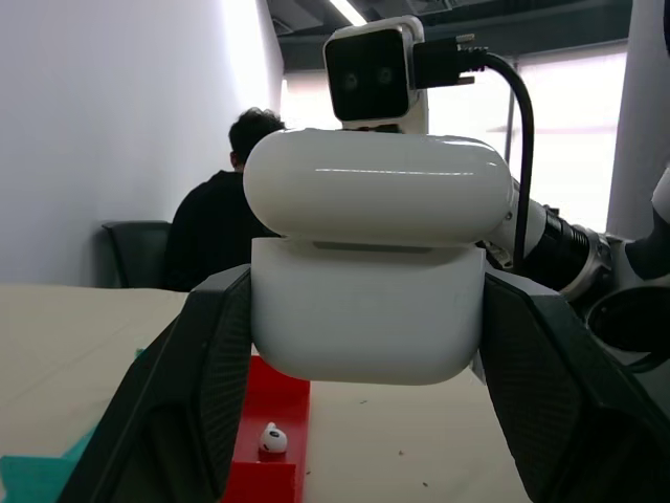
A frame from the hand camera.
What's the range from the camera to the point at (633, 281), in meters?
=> 0.278
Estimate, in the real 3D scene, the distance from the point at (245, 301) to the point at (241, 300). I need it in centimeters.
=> 0.3
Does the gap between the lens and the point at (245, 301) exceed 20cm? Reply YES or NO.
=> NO
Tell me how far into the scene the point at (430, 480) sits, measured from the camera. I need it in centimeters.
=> 29.7
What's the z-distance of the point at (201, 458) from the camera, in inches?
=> 2.5
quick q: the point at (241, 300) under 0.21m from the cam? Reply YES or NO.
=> YES
